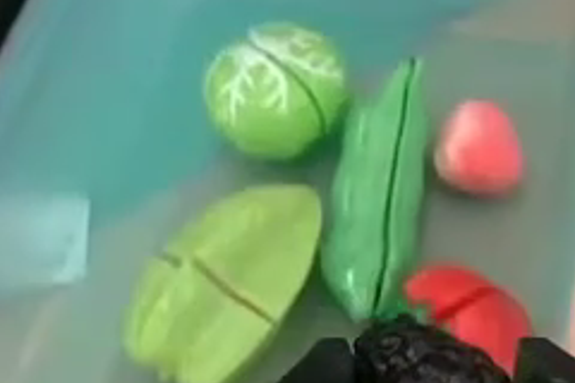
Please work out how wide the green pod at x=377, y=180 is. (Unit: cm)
about 3.1 cm
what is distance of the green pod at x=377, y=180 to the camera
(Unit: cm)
about 26.2 cm
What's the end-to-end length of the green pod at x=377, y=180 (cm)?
about 9.2 cm
